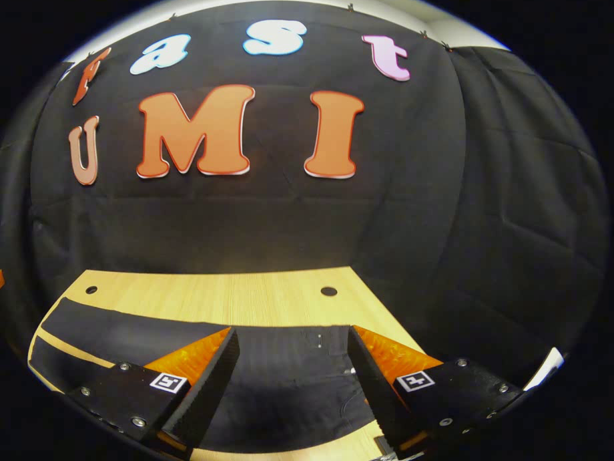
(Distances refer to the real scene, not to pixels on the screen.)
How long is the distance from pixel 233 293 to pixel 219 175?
1.305 ft

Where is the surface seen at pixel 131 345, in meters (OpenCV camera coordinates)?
(-0.390, 0.295, 0.291)

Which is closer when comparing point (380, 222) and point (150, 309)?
point (150, 309)

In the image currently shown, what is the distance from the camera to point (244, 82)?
1.472 ft

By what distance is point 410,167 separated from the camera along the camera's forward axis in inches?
27.82

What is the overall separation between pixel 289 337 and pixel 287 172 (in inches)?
19.71

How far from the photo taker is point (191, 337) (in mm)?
379

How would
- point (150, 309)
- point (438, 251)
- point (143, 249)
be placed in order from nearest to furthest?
point (150, 309) → point (143, 249) → point (438, 251)

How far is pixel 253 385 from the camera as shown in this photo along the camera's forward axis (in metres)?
0.285

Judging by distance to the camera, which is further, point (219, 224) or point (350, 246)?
point (350, 246)

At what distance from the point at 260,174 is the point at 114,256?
638mm

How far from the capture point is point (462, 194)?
0.660 meters

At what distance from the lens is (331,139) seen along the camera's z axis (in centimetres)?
58.6

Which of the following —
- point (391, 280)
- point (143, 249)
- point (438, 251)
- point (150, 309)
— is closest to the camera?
point (150, 309)

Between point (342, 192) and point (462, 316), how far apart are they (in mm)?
778

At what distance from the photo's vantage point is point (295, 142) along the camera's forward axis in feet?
1.858

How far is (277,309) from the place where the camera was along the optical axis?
55.0 cm

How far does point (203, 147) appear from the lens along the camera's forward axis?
0.500m

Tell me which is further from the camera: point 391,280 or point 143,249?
point 391,280

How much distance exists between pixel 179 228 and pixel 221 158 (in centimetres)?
27.8

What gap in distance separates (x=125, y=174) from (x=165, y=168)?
0.151 m

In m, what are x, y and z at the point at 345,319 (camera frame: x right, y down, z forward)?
(0.109, 0.273, 0.530)

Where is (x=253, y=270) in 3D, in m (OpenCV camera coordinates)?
(-0.184, 0.157, 0.717)
